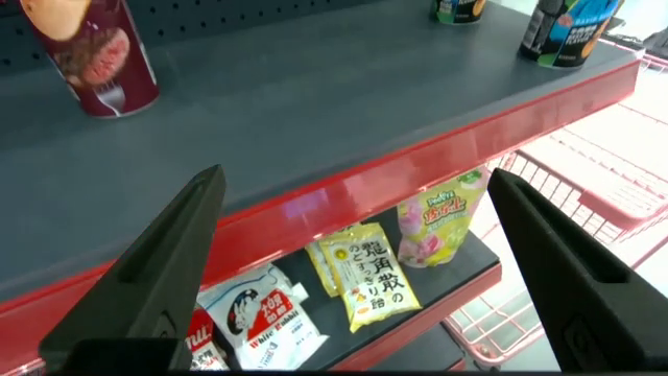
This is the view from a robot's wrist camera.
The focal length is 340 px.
Can you tell me which is farther away, point <546, 154> or point <588, 271>?
Answer: point <546, 154>
Could you check which is nearer to the camera, point <516, 319> or point <172, 115>?
Answer: point <172, 115>
Range to point <308, 329>? (Unit: cm) Just the number.
Answer: 55.3
point <268, 323> or point <145, 103> nearer to camera
Answer: point <145, 103>
Please determine how far apart point <588, 271> and point <145, 103> are. (Unit: cm) Just the number.
Answer: 32.8
